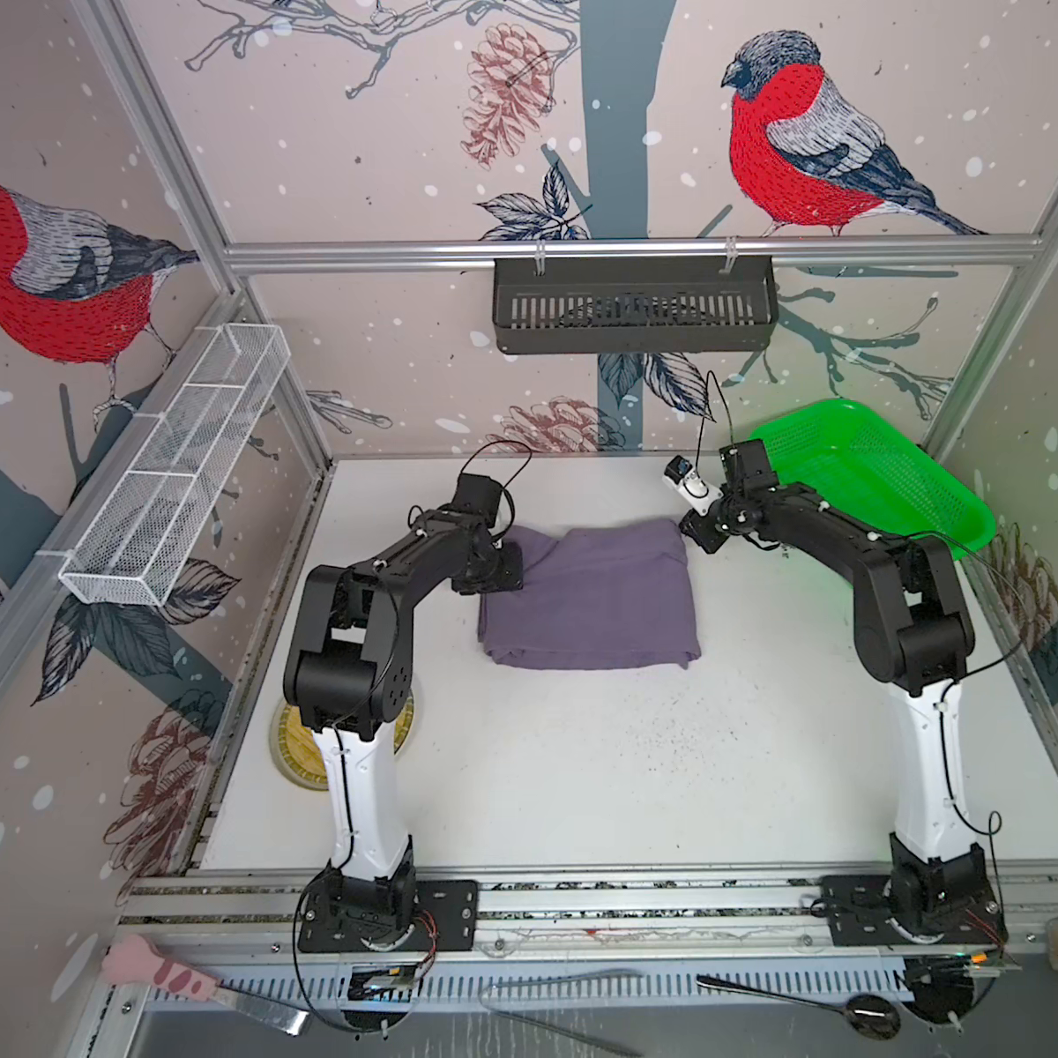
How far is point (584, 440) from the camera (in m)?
1.28
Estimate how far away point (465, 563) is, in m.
0.76
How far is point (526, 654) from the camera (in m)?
0.95
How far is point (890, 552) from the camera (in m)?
0.64
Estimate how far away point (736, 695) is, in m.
0.93
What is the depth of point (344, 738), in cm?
56.4
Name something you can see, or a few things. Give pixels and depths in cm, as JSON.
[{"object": "black hanging wire basket", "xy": [541, 306], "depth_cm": 97.4}]
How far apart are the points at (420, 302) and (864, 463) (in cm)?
84.5
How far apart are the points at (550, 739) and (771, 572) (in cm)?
44.6
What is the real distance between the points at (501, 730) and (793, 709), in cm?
41.8
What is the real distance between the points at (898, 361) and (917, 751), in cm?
74.5
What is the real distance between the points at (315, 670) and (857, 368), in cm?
101.4
